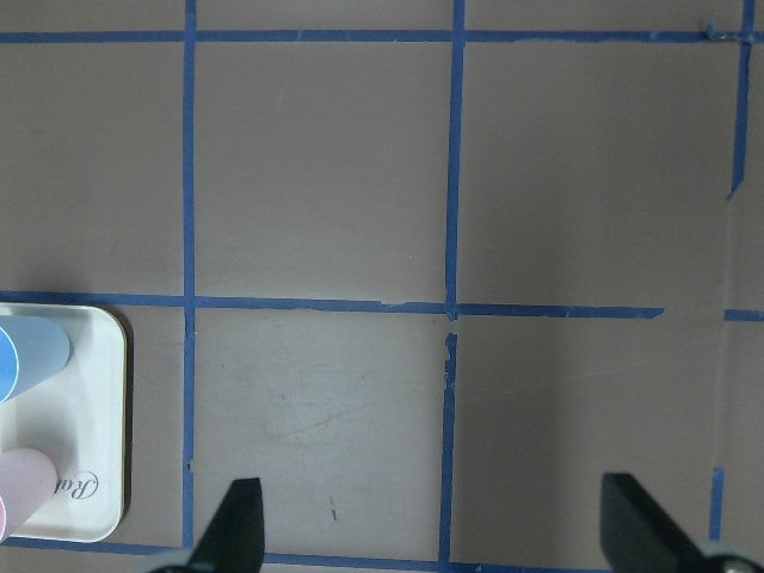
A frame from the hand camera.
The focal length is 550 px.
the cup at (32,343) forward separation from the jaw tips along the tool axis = 30 cm.
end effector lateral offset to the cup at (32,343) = Left by 31 cm.
